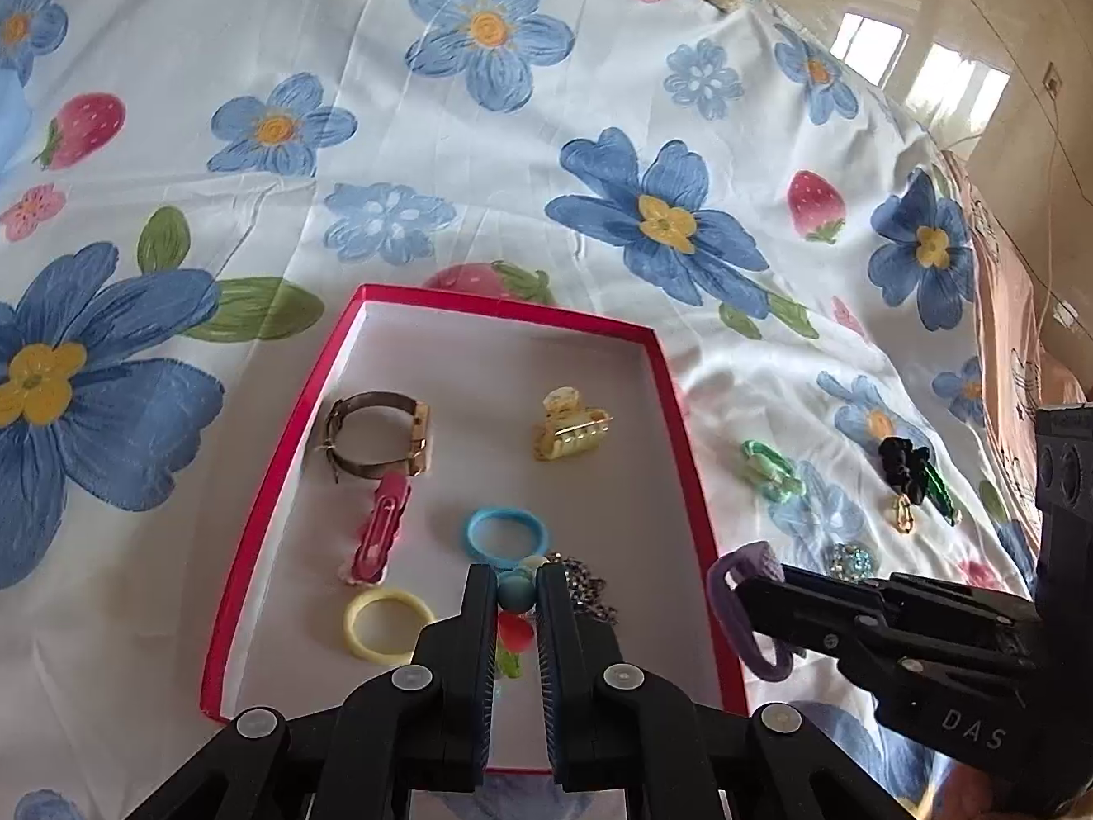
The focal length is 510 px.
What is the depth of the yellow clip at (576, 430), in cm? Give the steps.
Real span ≈ 3.6 cm
Edges: (545, 420), (603, 439)
Apparent span = √((603 − 545)² + (439 − 420)²) = 61 px
Depth = focal length × real span / apparent span = 510 × 3.6 / 61 = 30.1 cm
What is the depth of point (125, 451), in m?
0.214
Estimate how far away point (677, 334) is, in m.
0.391
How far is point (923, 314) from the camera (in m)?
0.604
